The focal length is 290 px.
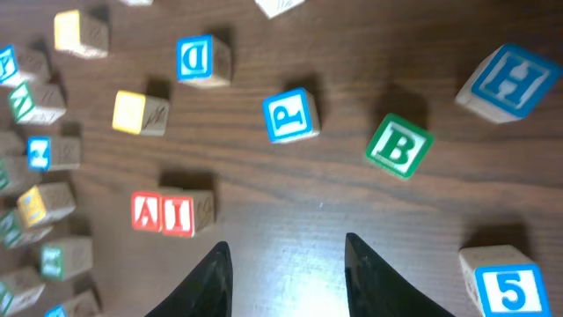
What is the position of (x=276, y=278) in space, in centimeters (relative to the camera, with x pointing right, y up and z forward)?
(-0.2, -9.7, 22.7)

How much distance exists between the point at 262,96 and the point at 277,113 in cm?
4.1

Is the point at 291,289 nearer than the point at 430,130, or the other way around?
the point at 430,130

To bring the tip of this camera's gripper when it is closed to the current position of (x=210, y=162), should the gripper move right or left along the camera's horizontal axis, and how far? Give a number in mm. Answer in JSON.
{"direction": "left", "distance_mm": 57}

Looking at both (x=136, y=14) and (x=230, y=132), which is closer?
(x=230, y=132)

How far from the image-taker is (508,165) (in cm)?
17.5

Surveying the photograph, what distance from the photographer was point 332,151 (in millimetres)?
209

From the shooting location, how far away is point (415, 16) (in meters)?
0.19

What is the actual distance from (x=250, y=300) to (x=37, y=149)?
241mm

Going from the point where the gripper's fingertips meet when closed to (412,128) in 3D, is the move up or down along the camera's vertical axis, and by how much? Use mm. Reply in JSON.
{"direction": "up", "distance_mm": 52}

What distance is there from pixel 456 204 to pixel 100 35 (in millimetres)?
327

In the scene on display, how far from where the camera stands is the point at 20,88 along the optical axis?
27.1cm

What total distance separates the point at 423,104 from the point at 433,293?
0.419 ft

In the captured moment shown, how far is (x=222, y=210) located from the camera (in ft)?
0.79

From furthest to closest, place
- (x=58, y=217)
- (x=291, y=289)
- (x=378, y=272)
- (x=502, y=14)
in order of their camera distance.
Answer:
(x=58, y=217)
(x=291, y=289)
(x=502, y=14)
(x=378, y=272)

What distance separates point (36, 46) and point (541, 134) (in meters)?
0.45

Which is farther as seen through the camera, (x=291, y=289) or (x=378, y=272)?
(x=291, y=289)

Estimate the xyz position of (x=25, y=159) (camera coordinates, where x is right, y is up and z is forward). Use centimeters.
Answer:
(-27.1, -0.3, 30.2)

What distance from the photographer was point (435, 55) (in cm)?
18.6

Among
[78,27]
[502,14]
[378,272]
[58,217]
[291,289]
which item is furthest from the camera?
[58,217]

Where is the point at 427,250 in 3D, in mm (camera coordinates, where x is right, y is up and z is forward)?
(101, -63, 191)

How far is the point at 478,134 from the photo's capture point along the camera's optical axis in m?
0.18

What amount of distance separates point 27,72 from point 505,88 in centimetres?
39.3

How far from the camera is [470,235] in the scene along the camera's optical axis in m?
0.18

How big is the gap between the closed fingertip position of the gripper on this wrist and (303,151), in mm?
129

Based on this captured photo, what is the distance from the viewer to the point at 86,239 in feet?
0.94

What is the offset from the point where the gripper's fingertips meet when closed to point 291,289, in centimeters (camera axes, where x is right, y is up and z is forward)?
(1.0, -6.9, 12.8)
